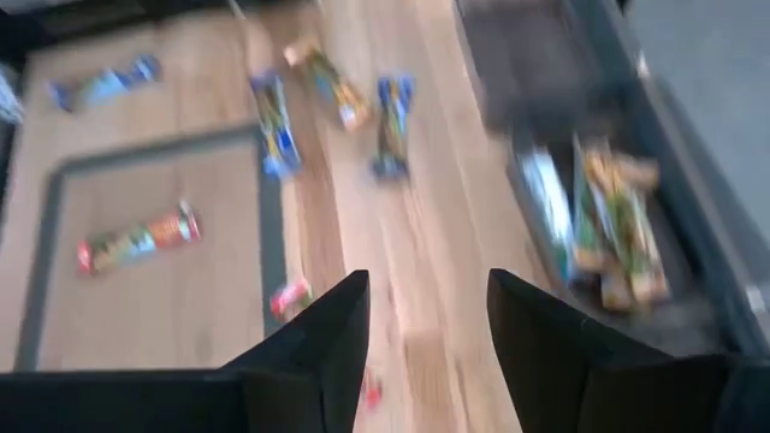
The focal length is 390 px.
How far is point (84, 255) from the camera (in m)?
0.43
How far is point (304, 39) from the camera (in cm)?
50.2
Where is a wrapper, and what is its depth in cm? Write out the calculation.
Location: (108, 250)
Opposite edges: (78, 258), (195, 218)
Size in pixels = √((195 − 78)² + (258 − 218)²) = 124 px
True size ≈ 14.3 cm
Distance from the camera = focal length × true size / size in pixels = 390 × 14.3 / 124 = 45.0 cm
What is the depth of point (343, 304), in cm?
8.1
